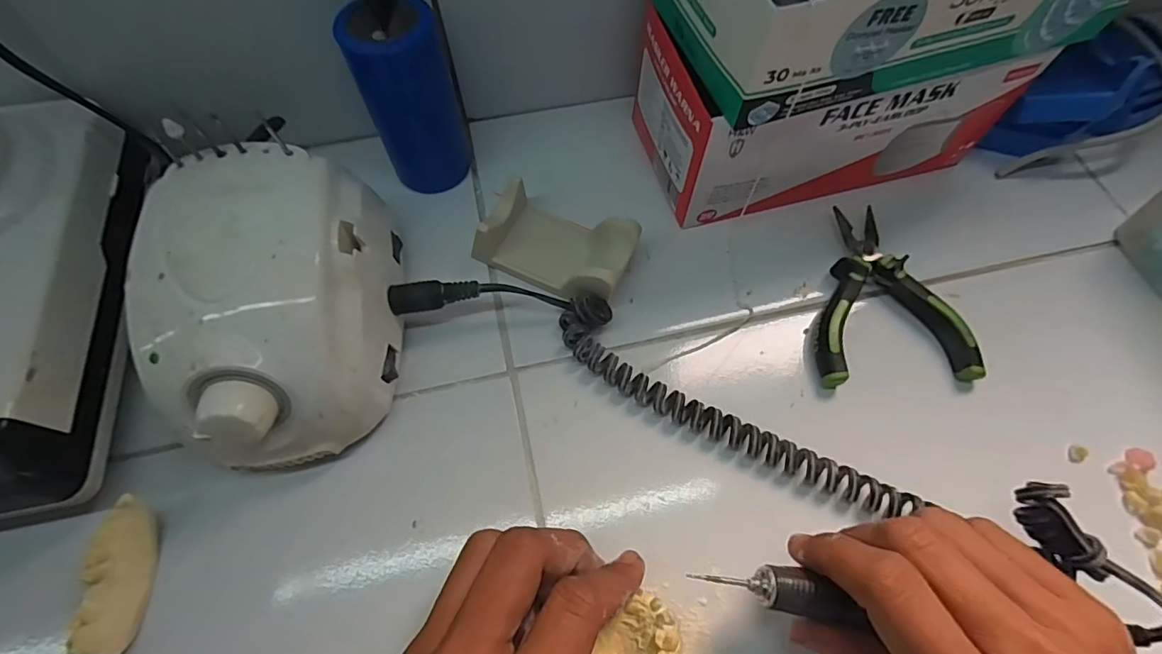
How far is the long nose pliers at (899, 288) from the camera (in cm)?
29.7
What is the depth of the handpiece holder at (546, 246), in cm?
30.1
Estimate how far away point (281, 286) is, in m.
0.211
